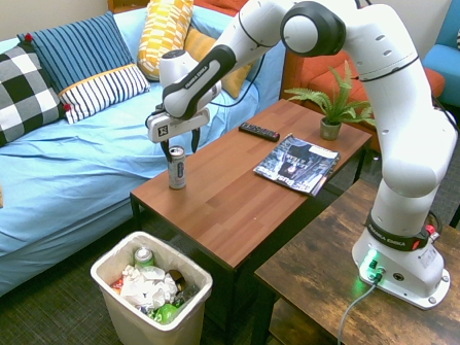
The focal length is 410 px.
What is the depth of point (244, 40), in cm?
88.6
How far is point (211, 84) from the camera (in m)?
0.946
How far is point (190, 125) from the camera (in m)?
1.232
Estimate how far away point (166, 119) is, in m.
1.172
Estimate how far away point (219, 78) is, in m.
0.932
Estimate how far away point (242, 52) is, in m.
0.898
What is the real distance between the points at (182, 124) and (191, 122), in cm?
3.2
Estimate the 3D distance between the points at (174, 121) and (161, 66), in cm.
17.4
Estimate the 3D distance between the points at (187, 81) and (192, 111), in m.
0.081
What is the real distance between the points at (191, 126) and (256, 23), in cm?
45.8
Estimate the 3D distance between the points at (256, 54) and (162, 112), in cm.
37.0
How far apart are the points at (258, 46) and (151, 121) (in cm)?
41.1
